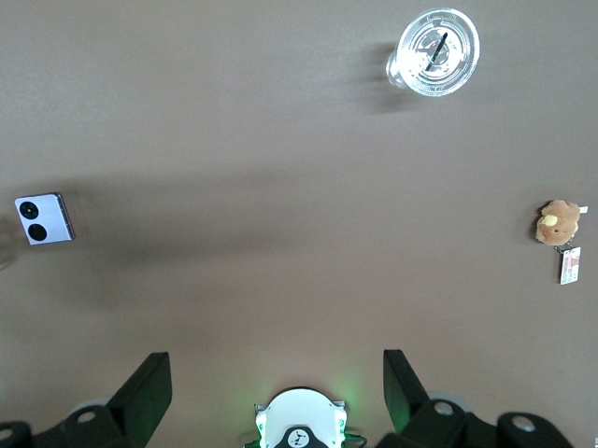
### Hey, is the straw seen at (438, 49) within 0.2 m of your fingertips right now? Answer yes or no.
no

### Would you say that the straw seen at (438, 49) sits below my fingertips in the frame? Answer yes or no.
no

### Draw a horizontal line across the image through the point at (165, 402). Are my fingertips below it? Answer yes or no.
no

